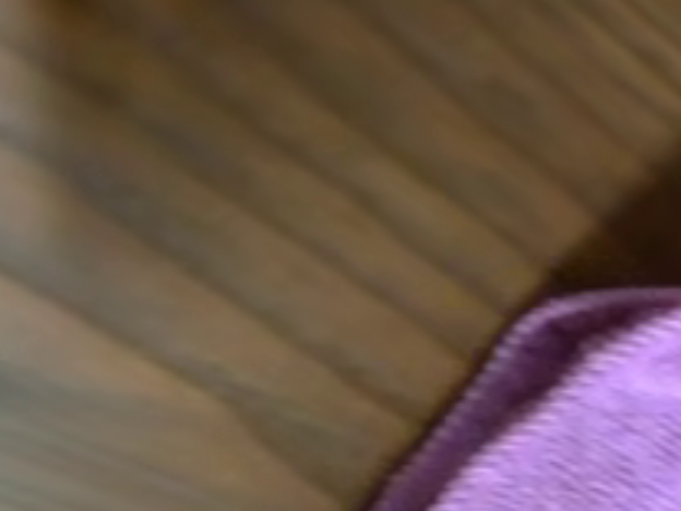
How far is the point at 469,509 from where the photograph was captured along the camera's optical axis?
0.18m

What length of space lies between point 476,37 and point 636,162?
1.45 inches

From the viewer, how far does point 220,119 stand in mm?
154

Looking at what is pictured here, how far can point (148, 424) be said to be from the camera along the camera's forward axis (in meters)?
0.17

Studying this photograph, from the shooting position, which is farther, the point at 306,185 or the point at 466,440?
the point at 466,440

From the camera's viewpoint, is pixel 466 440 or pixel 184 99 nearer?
pixel 184 99

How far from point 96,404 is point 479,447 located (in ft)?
0.21

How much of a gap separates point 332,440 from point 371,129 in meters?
0.05

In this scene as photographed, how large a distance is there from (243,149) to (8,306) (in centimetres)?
4.1

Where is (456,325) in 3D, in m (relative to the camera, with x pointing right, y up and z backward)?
(0.019, -0.012, -0.178)

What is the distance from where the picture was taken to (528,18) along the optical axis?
162 millimetres

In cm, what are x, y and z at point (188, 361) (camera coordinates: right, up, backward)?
(-2.4, -1.7, -16.7)

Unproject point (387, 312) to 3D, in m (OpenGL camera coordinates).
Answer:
(0.008, -0.010, -0.174)

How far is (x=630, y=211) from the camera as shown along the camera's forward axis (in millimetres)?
179

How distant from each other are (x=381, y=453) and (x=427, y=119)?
0.193 feet

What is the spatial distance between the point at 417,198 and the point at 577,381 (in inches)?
1.69

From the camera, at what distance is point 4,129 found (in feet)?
0.48

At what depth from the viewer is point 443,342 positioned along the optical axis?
7.03 inches

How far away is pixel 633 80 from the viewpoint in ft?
0.56

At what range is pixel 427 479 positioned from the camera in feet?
0.60
